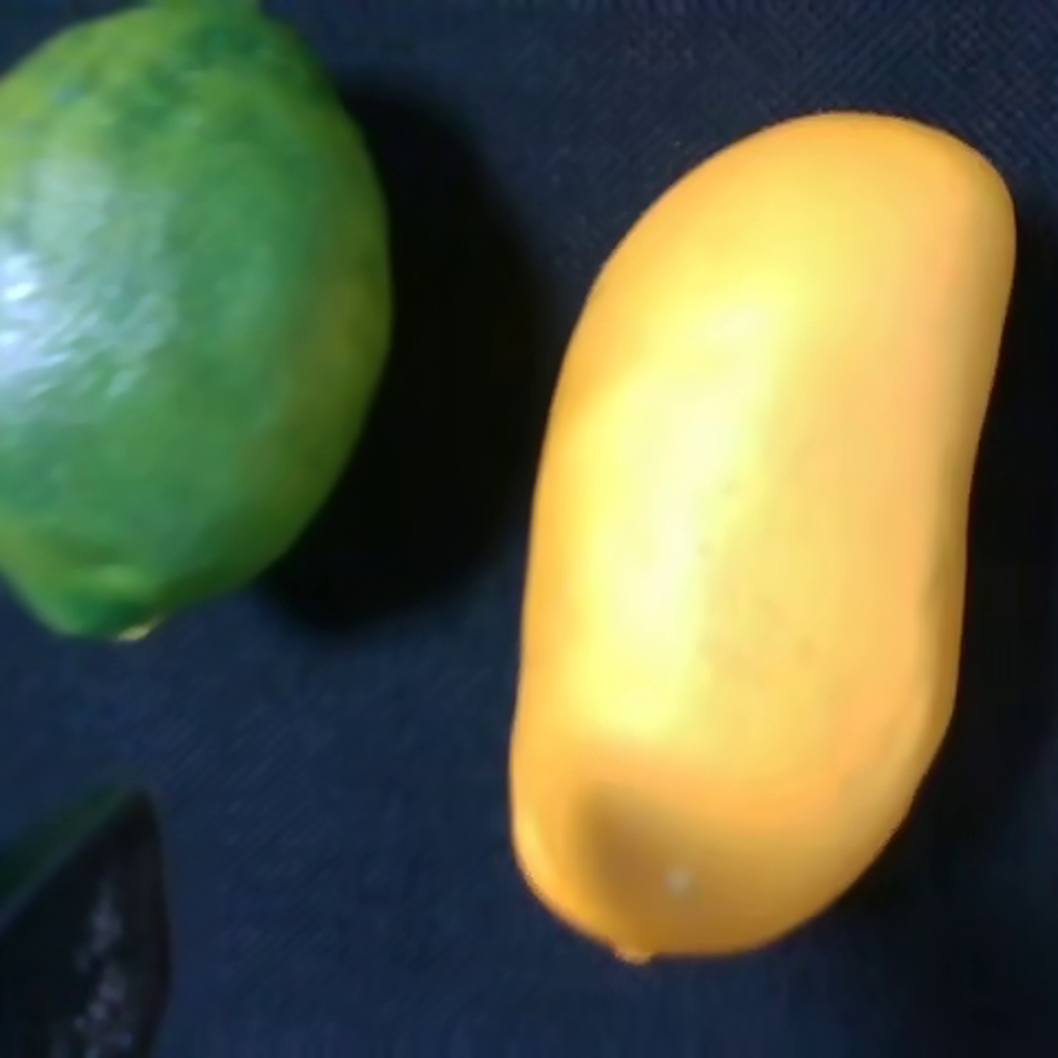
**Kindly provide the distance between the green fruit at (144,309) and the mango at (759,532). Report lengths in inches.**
3.3 in

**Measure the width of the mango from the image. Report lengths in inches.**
2.3 in

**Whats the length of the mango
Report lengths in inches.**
4.4 in

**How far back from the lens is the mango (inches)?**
6.5 in

